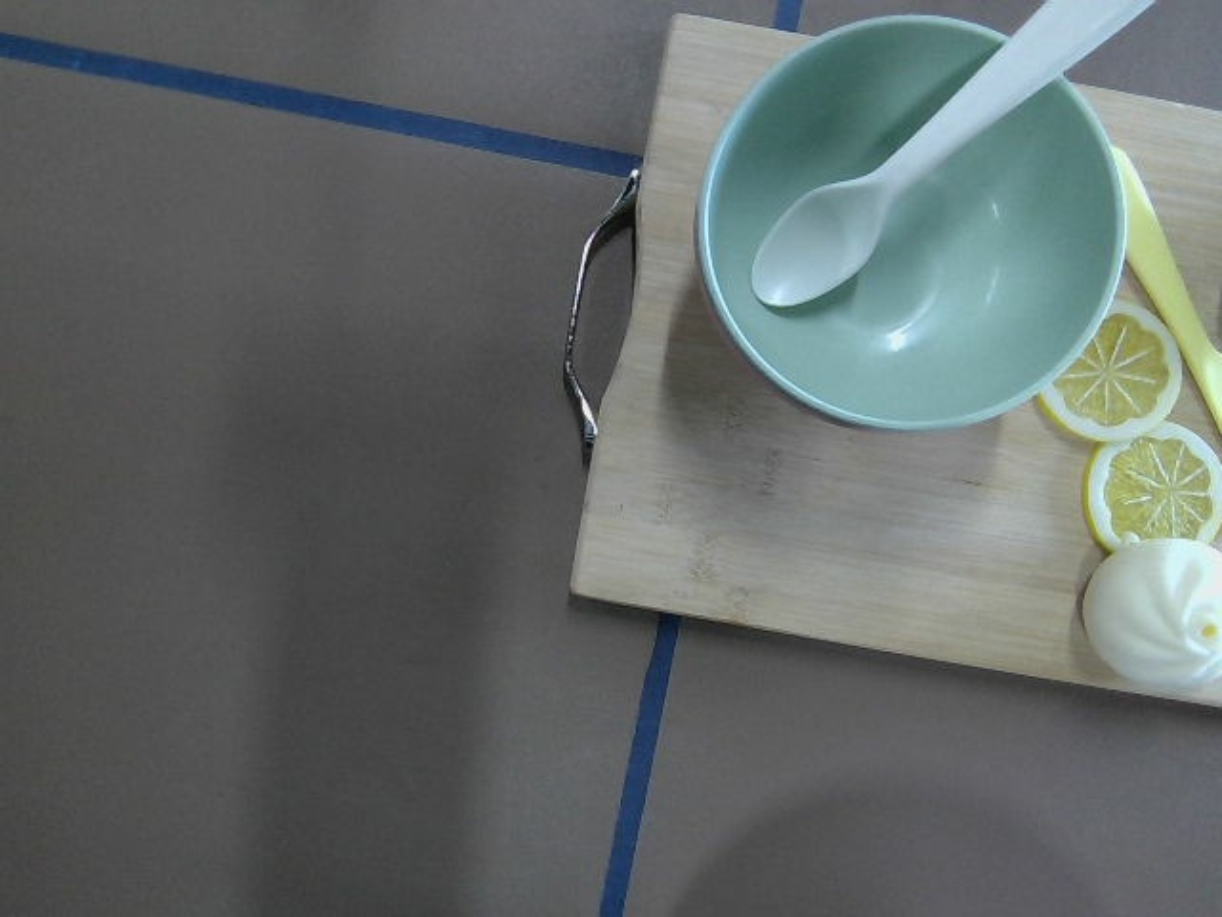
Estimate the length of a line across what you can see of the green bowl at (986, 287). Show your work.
True span ≈ 13.5 cm
Opposite edges: (740, 107), (1083, 345)
Apparent span = √((1083 − 740)² + (345 − 107)²) = 417 px
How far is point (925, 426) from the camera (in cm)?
28.2
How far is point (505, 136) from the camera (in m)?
0.366
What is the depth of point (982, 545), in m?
0.359
